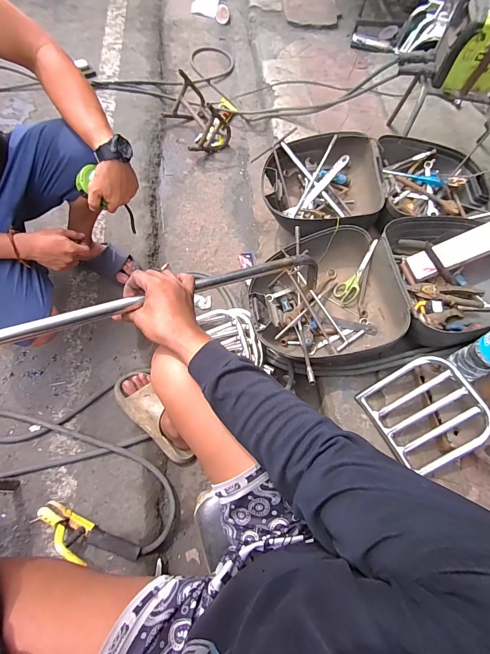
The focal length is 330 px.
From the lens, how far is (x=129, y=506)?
84.2 centimetres

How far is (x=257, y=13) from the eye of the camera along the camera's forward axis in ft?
5.922

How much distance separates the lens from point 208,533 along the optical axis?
1.979ft

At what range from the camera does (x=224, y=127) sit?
1.466 metres

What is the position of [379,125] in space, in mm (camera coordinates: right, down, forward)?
(571, -855, 1401)

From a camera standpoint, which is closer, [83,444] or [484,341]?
[484,341]

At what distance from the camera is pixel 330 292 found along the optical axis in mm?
1030

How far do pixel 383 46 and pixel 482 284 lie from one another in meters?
1.466

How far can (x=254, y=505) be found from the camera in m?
0.476

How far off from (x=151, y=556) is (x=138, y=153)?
1.422 m

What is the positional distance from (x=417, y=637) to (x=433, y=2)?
2.294m

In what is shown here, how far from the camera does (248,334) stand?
39.68 inches

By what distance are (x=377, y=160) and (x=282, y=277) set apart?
1.671ft

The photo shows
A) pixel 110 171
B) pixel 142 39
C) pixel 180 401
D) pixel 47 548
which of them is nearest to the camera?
pixel 180 401

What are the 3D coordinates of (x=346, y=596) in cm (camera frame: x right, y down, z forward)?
(7.0, 18.7, 23.0)

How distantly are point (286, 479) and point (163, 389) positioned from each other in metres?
0.205

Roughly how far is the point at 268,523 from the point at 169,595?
17.2cm

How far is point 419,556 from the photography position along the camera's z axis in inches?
8.84

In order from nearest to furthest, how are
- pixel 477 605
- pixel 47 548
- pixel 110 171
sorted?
1. pixel 477 605
2. pixel 110 171
3. pixel 47 548

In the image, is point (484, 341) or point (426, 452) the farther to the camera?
point (426, 452)

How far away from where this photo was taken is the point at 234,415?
1.379 feet

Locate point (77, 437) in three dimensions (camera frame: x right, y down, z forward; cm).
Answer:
(-44.8, 29.6, 88.3)

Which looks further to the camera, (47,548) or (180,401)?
(47,548)
